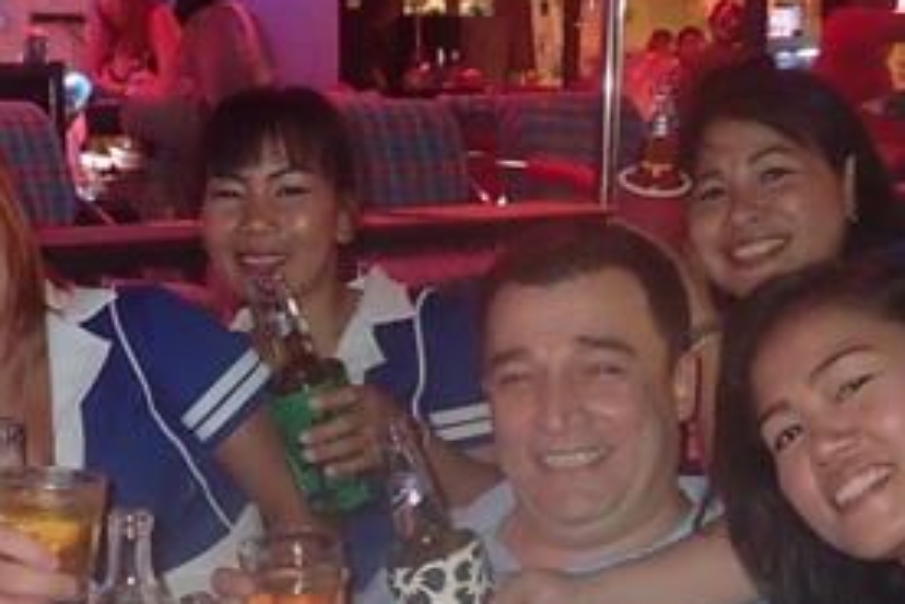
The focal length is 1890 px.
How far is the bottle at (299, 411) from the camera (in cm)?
160.0
